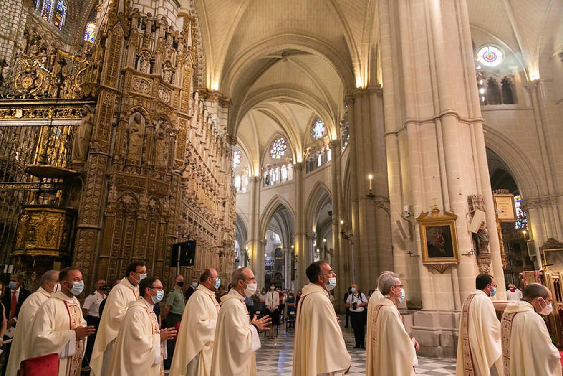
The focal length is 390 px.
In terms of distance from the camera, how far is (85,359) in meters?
6.85

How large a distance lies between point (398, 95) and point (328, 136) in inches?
751

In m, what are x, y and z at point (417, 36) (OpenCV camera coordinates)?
(3.42, -3.78, 9.73)

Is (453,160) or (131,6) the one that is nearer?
(453,160)

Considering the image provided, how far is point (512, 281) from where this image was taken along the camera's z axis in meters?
20.6

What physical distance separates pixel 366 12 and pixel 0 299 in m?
17.3

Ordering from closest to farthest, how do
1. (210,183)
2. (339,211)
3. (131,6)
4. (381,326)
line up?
1. (381,326)
2. (131,6)
3. (210,183)
4. (339,211)

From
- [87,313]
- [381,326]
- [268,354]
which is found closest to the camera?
[381,326]

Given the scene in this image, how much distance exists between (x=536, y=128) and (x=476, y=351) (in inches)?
658

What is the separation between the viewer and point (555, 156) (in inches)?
642

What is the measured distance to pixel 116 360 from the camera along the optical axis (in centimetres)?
341

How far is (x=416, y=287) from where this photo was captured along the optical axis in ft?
28.3

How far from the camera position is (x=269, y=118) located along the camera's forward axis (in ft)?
110

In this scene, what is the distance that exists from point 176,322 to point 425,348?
16.0 ft

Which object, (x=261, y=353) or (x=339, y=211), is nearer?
(x=261, y=353)

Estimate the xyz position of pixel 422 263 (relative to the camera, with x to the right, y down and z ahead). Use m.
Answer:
(3.02, 1.62, 8.30)

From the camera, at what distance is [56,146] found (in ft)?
32.7

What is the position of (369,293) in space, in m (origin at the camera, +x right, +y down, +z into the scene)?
(3.04, 3.63, 13.34)

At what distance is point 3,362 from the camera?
6.36 m

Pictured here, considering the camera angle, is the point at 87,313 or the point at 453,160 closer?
the point at 87,313

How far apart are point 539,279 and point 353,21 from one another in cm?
1395

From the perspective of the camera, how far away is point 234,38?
2023cm

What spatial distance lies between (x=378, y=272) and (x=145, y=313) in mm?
13141
